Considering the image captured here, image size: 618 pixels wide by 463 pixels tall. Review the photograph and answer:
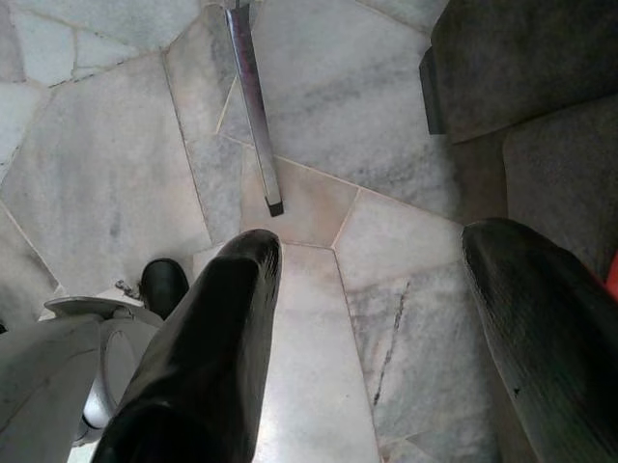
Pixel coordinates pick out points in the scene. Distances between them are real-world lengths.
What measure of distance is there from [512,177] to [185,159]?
1.538 feet

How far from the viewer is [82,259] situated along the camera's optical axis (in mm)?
612

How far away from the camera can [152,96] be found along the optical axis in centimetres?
61.5

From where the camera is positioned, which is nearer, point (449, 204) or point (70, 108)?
point (70, 108)

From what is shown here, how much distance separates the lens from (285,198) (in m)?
0.655

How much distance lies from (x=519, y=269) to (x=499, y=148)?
1.381 ft

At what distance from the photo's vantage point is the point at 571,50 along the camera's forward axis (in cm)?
34.8

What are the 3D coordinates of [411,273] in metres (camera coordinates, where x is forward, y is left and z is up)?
(0.697, -0.183, -0.081)

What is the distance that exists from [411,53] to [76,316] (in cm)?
63.5

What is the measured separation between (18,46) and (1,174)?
193mm

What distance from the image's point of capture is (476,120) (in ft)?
1.621

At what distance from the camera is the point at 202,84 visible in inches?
24.63

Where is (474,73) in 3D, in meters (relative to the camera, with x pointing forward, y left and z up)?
(0.481, -0.205, 0.191)

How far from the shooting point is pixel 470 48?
0.479 meters

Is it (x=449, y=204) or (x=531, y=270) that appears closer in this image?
(x=531, y=270)

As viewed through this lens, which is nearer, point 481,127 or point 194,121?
point 481,127

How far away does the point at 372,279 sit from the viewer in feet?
2.252
